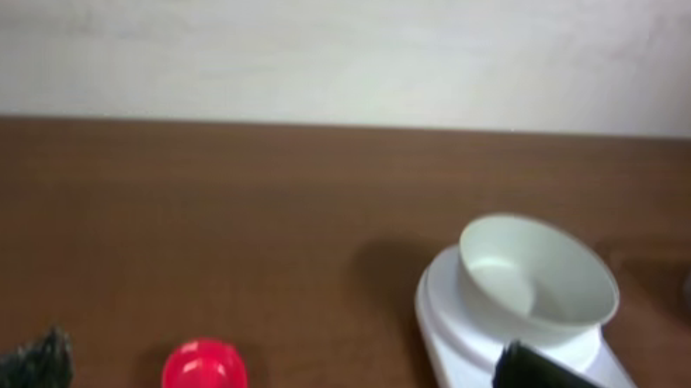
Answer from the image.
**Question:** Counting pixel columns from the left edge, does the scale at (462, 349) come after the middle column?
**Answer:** yes

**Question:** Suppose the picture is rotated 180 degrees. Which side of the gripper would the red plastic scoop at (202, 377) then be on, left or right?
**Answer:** right

